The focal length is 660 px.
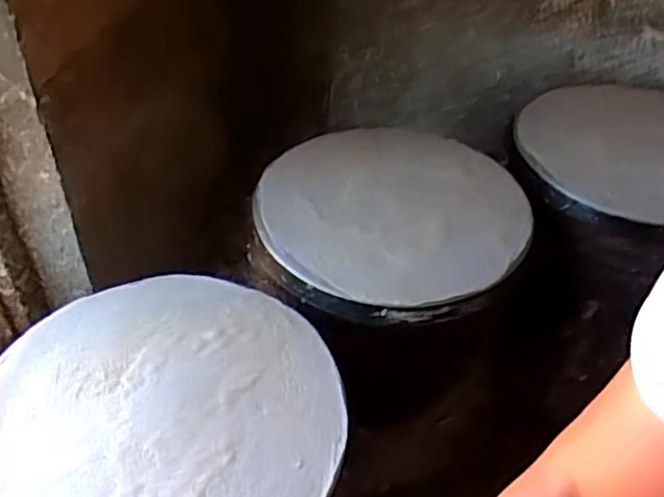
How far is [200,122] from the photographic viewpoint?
4.579ft

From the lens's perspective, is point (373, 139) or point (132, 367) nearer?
point (132, 367)

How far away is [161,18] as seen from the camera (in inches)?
44.65

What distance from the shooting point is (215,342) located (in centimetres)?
73.4

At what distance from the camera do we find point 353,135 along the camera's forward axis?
1055 millimetres

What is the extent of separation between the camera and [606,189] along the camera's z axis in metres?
0.99

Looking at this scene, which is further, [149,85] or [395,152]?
[149,85]

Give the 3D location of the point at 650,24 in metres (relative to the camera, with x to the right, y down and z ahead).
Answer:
(0.628, -0.441, 1.301)

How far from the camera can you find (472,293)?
80.5 cm

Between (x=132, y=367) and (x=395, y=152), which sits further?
(x=395, y=152)

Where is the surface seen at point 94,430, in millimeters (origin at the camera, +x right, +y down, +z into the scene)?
(-232, 178, 645)

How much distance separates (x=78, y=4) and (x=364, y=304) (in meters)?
0.69

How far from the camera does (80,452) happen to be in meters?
0.62

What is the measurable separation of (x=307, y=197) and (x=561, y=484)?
581 mm

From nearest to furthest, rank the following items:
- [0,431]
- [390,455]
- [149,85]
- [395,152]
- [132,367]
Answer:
[0,431], [132,367], [395,152], [390,455], [149,85]

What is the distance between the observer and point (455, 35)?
1.39 m

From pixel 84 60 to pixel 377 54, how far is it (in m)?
0.61

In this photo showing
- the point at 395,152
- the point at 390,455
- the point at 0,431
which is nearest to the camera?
the point at 0,431

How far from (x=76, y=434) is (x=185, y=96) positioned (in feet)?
2.73

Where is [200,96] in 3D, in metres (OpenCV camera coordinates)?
(-0.266, -0.308, 1.335)

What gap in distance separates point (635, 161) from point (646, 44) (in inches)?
16.74

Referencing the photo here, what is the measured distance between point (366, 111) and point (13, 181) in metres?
0.81

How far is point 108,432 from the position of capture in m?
0.64
